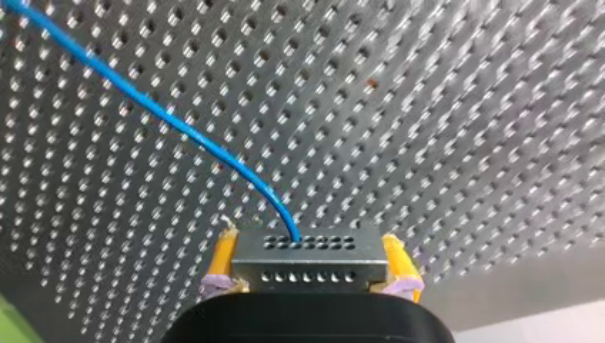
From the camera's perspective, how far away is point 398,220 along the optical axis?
1.078ft

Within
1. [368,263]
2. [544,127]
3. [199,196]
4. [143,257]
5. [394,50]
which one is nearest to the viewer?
[368,263]

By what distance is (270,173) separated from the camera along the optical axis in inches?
12.26

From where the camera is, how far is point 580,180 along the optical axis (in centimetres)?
30.5

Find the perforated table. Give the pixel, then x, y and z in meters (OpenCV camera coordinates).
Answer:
(463, 107), at (0.104, -0.049, 0.283)

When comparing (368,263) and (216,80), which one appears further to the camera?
(216,80)

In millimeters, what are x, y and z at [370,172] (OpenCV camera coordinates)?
(48, -8, 310)

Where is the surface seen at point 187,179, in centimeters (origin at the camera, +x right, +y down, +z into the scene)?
(-8.6, -0.3, 31.7)

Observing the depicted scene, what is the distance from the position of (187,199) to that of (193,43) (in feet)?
0.377

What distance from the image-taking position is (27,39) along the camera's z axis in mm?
277

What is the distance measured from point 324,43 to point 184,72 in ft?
0.305

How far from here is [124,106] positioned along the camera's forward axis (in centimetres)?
29.5

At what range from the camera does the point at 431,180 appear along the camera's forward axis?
311mm

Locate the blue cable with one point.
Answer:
(153, 107)

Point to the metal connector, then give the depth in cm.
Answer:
(310, 270), 11.4 cm

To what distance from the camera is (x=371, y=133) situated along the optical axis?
0.968ft

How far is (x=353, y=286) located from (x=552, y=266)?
0.967 ft

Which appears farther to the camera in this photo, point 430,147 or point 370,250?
point 430,147

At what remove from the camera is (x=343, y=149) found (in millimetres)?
300

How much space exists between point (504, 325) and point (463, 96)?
0.216 metres
